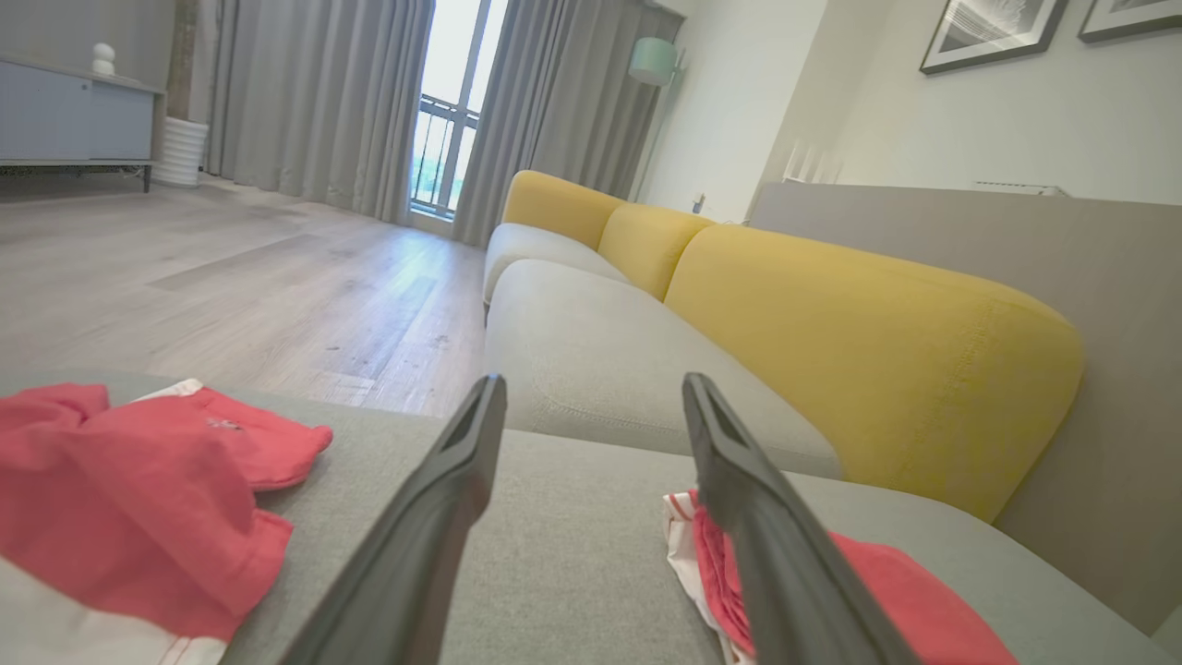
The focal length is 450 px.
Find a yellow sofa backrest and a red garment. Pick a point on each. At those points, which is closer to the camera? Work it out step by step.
Yellow sofa backrest: pixel (917, 356), depth ≈ 72.2 cm
Red garment: pixel (133, 523), depth ≈ 16.6 cm
Depths: 16.6 < 72.2
Closer to the camera: red garment
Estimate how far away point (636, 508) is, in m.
0.347
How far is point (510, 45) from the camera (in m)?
3.187
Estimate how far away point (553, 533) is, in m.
0.294
